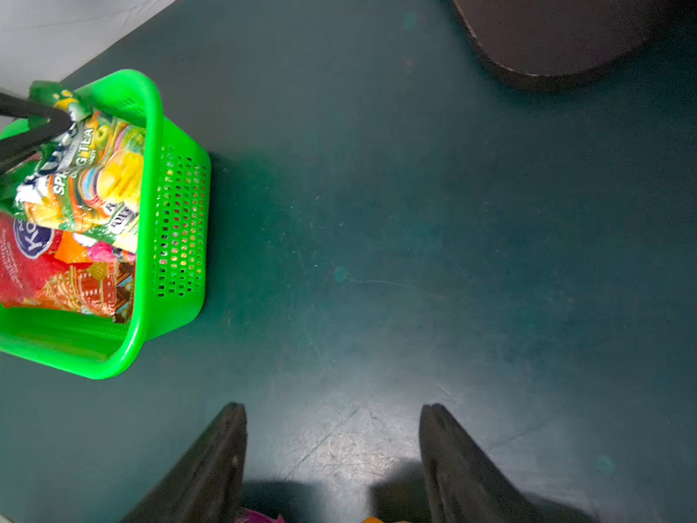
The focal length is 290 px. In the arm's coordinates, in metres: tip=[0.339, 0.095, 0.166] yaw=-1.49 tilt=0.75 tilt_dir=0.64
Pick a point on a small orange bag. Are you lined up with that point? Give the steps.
Small orange bag: at (70, 248)
Spot straight below the gripper: (412, 355)
Gap right in the image ≈ -0.361 m
Gap up in the image ≈ 0.093 m
Image right, in the arm's axes = (cos(yaw), sin(yaw)) = (cos(-1.49), sin(-1.49)) = (0.081, -0.997)
Image up, in the arm's axes = (-sin(yaw), cos(yaw)) = (0.997, 0.081)
Move = gap right · image right + gap up · image up = -0.361 · (0.081, -0.997) + 0.093 · (0.997, 0.081) = (0.063, 0.367) m
Target = tip + move = (0.339, 0.095) + (0.063, 0.367) = (0.402, 0.462) m
Length of the move = √(0.063² + 0.367²) = 0.372 m
Lined up (within 0.02 m)? 0.372 ≥ 0.02, so no
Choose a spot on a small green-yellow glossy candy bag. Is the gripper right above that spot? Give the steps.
Small green-yellow glossy candy bag: at (99, 181)
Spot straight below the gripper: (412, 355)
Gap right in the image ≈ -0.259 m
Gap up in the image ≈ 0.139 m
Image right, in the arm's axes = (cos(yaw), sin(yaw)) = (cos(-1.49), sin(-1.49)) = (0.081, -0.997)
Image up, in the arm's axes = (-sin(yaw), cos(yaw)) = (0.997, 0.081)
Move = gap right · image right + gap up · image up = -0.259 · (0.081, -0.997) + 0.139 · (0.997, 0.081) = (0.118, 0.269) m
Target = tip + move = (0.339, 0.095) + (0.118, 0.269) = (0.457, 0.364) m
Length of the move = √(0.118² + 0.269²) = 0.294 m
Lined up (within 0.02 m)? 0.294 ≥ 0.02, so no
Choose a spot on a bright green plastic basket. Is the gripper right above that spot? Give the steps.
Bright green plastic basket: at (180, 217)
Spot straight below the gripper: (412, 355)
Gap right in the image ≈ -0.211 m
Gap up in the image ≈ 0.116 m
Image right, in the arm's axes = (cos(yaw), sin(yaw)) = (cos(-1.49), sin(-1.49)) = (0.081, -0.997)
Image up, in the arm's axes = (-sin(yaw), cos(yaw)) = (0.997, 0.081)
Move = gap right · image right + gap up · image up = -0.211 · (0.081, -0.997) + 0.116 · (0.997, 0.081) = (0.099, 0.220) m
Target = tip + move = (0.339, 0.095) + (0.099, 0.220) = (0.438, 0.315) m
Length of the move = √(0.099² + 0.220²) = 0.241 m
Lined up (within 0.02 m)? 0.241 ≥ 0.02, so no
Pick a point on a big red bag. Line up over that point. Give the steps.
Big red bag: at (21, 268)
Spot straight below the gripper: (412, 355)
Gap right in the image ≈ -0.438 m
Gap up in the image ≈ 0.074 m
Image right, in the arm's axes = (cos(yaw), sin(yaw)) = (cos(-1.49), sin(-1.49)) = (0.081, -0.997)
Image up, in the arm's axes = (-sin(yaw), cos(yaw)) = (0.997, 0.081)
Move = gap right · image right + gap up · image up = -0.438 · (0.081, -0.997) + 0.074 · (0.997, 0.081) = (0.038, 0.443) m
Target = tip + move = (0.339, 0.095) + (0.038, 0.443) = (0.377, 0.538) m
Length of the move = √(0.038² + 0.443²) = 0.445 m
Lined up to begin with (within 0.02 m)? 0.445 ≥ 0.02, so no
